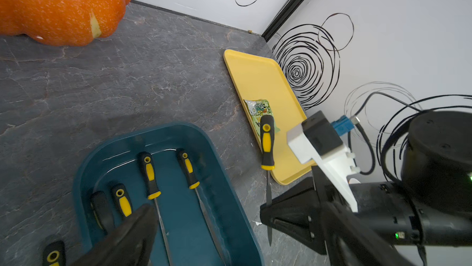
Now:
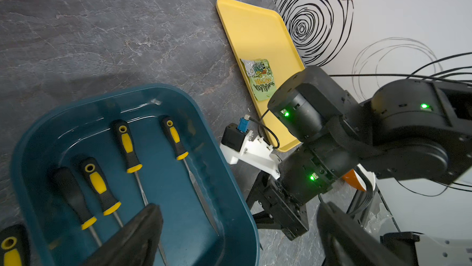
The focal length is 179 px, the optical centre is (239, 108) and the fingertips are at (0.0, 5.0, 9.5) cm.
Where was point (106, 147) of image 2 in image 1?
[133, 175]
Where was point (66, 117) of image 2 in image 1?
[110, 148]
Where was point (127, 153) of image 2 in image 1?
[149, 181]
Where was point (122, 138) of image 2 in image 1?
[146, 167]
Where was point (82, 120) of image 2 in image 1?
[116, 152]
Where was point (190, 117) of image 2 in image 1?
[202, 150]
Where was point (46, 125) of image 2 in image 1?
[97, 154]
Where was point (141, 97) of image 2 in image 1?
[163, 132]
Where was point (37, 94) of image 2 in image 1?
[83, 129]
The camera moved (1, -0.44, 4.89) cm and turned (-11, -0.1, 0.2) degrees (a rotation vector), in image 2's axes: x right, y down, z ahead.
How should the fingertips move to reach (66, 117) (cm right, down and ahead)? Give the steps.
Match in image 1: (110, 148)
Lens distortion: small
With the camera's turn undone = (110, 148) rotated by (11, 0.1, -0.2) degrees = (114, 113)
Shift in x = 114 - 66 = 48 px
Pixels from centre = 114 - 239 = -125 px
Depth = (focal length * move right - pixels from centre * move ahead) / shift = (179 * 1 - (-125) * 4.89) / 48 = (179 - (-611.25)) / 48 = 790.25 / 48 = 16.5 cm
Right of the camera = (x - centre x) * depth / focal length = (66 - 239) * 16.5 / 179 = -15.9 cm
Down from the camera = (y - centre y) * depth / focal length = (117 - 108) * 16.5 / 179 = 0.8 cm
Offset = (right, down, depth) - fingertips = (-15.9, 0.8, 16.5) - (0.0, 5.0, 9.5) = (-15.9, -4.2, 7.0) cm
Would closing now pinch that exact spot? no
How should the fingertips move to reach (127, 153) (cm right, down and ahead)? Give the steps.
Match in image 1: (149, 181)
Lens distortion: small
With the camera's turn undone = (149, 181) rotated by (11, 0.1, -0.2) degrees = (155, 144)
Shift in x = 155 - 127 = 28 px
Pixels from centre = 155 - 239 = -84 px
Depth = (focal length * move right - pixels from centre * move ahead) / shift = (179 * 1 - (-84) * 4.89) / 28 = (179 - (-410.76)) / 28 = 589.76 / 28 = 21.1 cm
Right of the camera: about -13.1 cm
Down from the camera: about 4.9 cm
Offset = (right, down, depth) - fingertips = (-13.1, 4.9, 21.1) - (0.0, 5.0, 9.5) = (-13.1, -0.1, 11.6) cm
Would closing now pinch that exact spot? no
